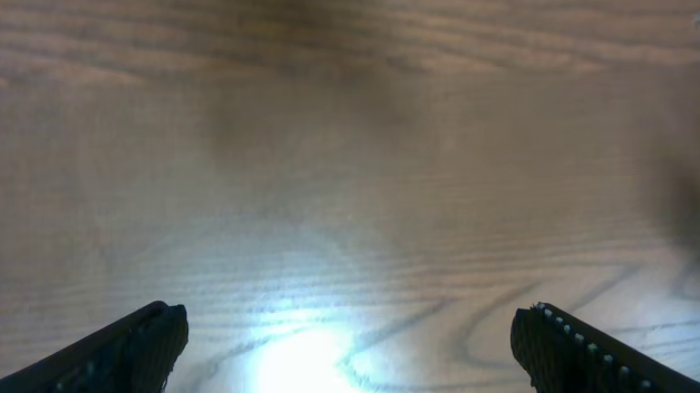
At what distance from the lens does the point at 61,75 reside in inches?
8.79

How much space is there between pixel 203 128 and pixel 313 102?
77mm

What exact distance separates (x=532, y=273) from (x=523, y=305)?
0.029m

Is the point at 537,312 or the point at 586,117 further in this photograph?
the point at 586,117

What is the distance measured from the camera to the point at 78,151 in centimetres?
22.7

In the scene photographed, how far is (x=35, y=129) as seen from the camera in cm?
22.2

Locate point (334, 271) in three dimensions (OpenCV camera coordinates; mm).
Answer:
(-11, 55, 268)

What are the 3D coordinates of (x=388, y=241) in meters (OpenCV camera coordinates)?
(0.029, 0.034, 0.276)

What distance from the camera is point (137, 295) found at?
23.9 cm

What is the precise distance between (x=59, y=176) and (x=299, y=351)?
0.643 feet

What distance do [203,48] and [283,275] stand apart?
0.540 ft

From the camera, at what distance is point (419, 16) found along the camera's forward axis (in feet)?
0.895

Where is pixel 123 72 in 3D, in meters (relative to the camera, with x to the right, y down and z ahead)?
(-0.145, -0.079, 0.231)

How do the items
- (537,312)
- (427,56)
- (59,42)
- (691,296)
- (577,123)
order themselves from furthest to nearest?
1. (691,296)
2. (577,123)
3. (427,56)
4. (59,42)
5. (537,312)

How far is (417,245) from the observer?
0.281 meters

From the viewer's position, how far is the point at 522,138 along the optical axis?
298mm

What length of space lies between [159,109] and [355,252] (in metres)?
0.165

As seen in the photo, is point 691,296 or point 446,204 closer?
point 446,204

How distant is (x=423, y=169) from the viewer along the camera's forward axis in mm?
280

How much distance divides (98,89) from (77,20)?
43 mm

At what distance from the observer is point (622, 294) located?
0.329m

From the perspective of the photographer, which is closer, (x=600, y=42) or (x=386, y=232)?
(x=386, y=232)

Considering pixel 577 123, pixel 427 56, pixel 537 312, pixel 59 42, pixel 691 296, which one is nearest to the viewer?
pixel 537 312
